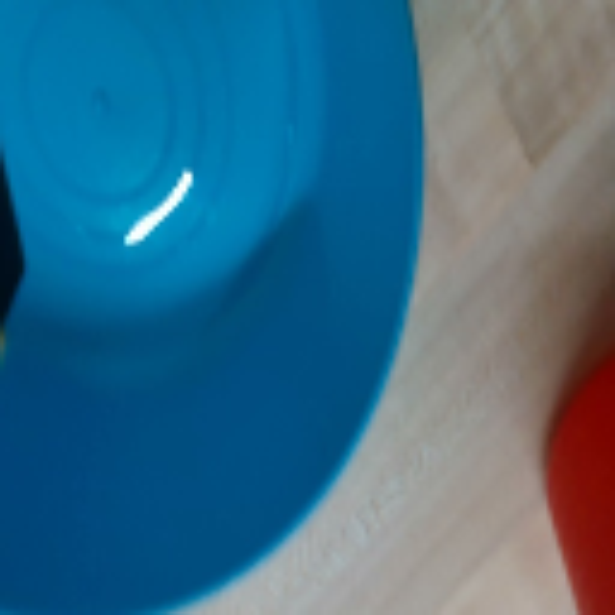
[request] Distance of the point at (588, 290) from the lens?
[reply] 0.158 m.
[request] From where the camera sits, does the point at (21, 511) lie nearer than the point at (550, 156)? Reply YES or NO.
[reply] YES.
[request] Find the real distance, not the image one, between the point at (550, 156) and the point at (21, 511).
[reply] 0.136 m.
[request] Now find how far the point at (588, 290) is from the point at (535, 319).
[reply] 0.015 m.
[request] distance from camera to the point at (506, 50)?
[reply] 0.140 m.
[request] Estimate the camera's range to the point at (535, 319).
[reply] 0.159 m.
